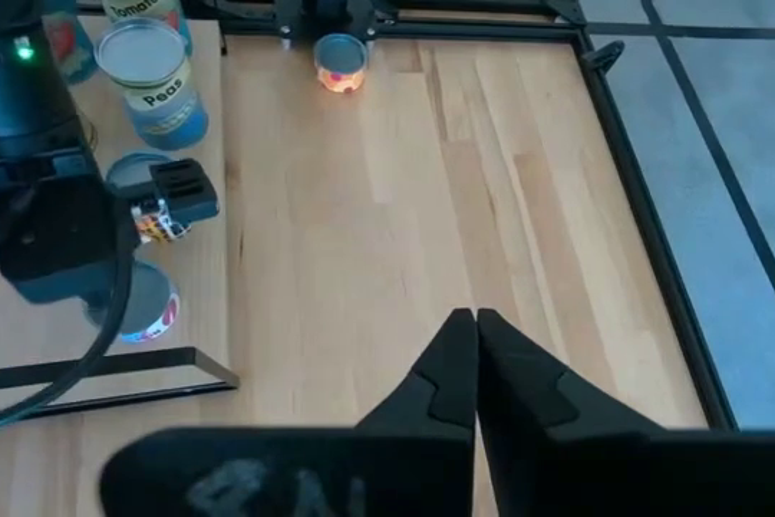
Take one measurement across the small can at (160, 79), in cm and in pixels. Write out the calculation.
Real span ≈ 6.3 cm
Edge pixels: (124, 100), (190, 63)
Span in the image = √((190 − 124)² + (100 − 63)²) = 76 px
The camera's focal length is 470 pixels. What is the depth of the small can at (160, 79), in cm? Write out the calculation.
Depth = focal length × real span / span in the image = 470 × 6.3 / 76 = 39.0 cm
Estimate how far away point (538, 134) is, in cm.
62.3
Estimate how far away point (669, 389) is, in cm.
52.3
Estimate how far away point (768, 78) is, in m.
2.15
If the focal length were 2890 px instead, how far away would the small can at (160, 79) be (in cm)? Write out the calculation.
Depth = focal length × real span / span in the image = 2890 × 6.3 / 76 = 239.6 cm
